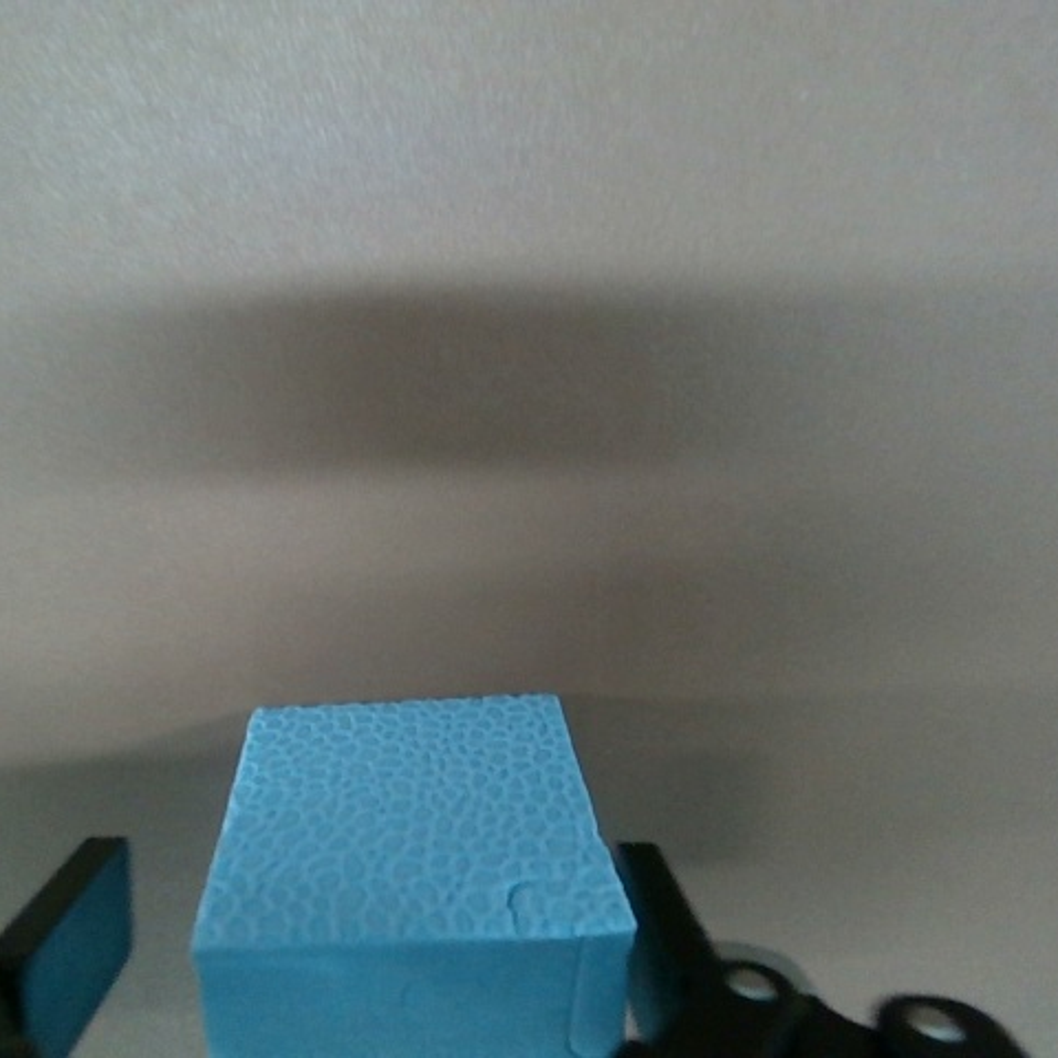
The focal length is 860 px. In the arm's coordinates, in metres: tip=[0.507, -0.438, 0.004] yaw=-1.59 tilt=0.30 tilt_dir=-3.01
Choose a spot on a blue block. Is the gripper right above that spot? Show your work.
Blue block: pixel (408, 858)
Going straight down, the gripper lands at: (374, 816)
Offset right in the image ≈ 0.006 m
Offset up in the image ≈ 0.025 m (as if seen from straight overhead; perspective puts the point's pixel below the landing spot)
Image right, in the arm's axes = (cos(yaw), sin(yaw)) = (cos(-1.59), sin(-1.59)) = (-0.019, -1.000)
Image up, in the arm's axes = (-sin(yaw), cos(yaw)) = (1.000, -0.019)
Move = offset right * image right + offset up * image up = 0.006 * (-0.019, -1.000) + 0.025 * (1.000, -0.019) = (0.025, -0.006) m
Goal = tip + move = (0.507, -0.438) + (0.025, -0.006) = (0.532, -0.444) m
Distance to move = sqrt(0.025^2 + (-0.006)^2) = 0.026 m
Lined up (within 0.02 m)? 0.026 >= 0.02, so no
